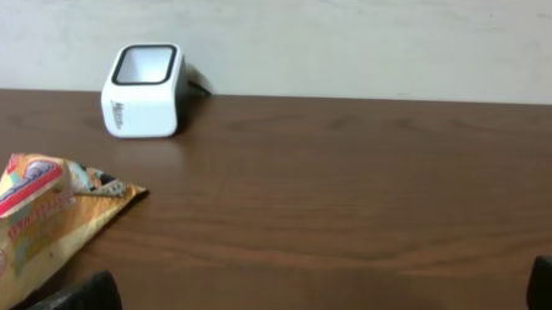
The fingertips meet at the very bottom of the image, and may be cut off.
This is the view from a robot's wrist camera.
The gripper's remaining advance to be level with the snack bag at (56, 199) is 19.0 centimetres.
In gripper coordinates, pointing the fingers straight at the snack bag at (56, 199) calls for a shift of 20.0 centimetres to the left and 8.7 centimetres down.
